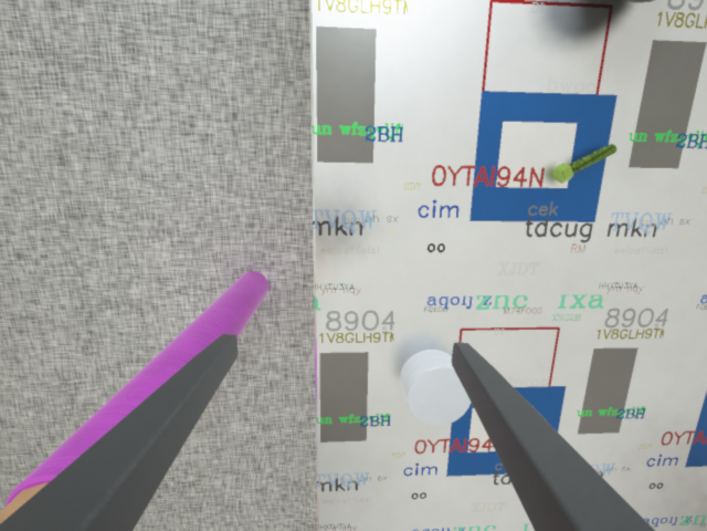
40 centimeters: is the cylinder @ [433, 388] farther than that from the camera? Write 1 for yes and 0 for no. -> 0
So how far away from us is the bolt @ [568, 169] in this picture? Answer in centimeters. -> I'd say 25.0 centimeters.
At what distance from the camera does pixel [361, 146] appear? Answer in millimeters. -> Its depth is about 249 millimeters.
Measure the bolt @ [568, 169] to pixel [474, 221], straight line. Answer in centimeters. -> 7.7 centimeters or so.
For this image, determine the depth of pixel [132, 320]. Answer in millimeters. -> Approximately 981 millimeters.
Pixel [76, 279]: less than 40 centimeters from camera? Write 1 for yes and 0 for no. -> 0
